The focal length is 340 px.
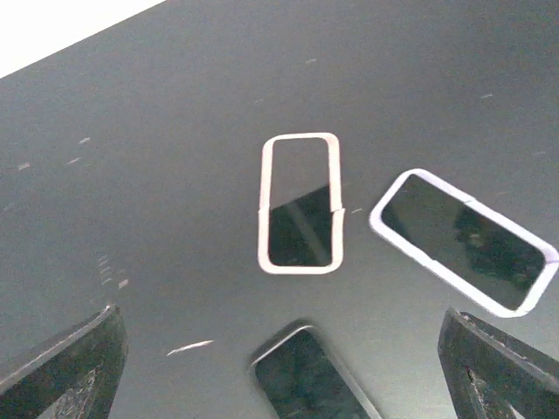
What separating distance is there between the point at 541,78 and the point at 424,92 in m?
0.125

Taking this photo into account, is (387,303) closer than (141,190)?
Yes

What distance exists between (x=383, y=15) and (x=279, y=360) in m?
0.431

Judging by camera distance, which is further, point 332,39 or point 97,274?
point 332,39

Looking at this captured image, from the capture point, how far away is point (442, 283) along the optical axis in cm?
31.6

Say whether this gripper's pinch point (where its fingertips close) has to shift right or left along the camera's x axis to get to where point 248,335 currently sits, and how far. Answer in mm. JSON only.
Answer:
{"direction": "left", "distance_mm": 31}

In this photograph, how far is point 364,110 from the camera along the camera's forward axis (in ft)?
1.290

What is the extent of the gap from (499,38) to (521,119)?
113 millimetres

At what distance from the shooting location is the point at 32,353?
68 millimetres

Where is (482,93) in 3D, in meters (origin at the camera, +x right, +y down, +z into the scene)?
(0.225, -0.132, 0.378)

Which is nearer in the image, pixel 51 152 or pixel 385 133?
pixel 385 133

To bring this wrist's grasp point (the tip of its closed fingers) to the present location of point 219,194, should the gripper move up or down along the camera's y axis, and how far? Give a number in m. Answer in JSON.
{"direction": "up", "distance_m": 0.053}

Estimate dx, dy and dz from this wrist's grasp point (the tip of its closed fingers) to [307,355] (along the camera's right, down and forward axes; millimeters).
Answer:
(24, 95, 209)

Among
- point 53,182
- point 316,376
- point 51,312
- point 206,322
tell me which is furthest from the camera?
point 53,182

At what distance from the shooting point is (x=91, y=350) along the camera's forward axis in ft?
0.261

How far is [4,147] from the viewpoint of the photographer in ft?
1.505

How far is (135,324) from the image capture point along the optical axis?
34.6 centimetres

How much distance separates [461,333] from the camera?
0.084 metres

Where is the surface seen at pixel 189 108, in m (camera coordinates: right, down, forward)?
(-0.114, -0.131, 0.433)

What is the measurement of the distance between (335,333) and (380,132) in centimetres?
22.0

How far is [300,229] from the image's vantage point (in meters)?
0.353

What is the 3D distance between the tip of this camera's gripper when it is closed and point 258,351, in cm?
24.5

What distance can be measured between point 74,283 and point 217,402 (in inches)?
8.03

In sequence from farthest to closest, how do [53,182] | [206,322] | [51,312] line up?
1. [53,182]
2. [51,312]
3. [206,322]

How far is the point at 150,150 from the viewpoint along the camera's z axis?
1.375 feet

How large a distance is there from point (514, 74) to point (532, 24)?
3.03 inches

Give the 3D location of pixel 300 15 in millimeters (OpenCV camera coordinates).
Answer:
(27, -266, 461)
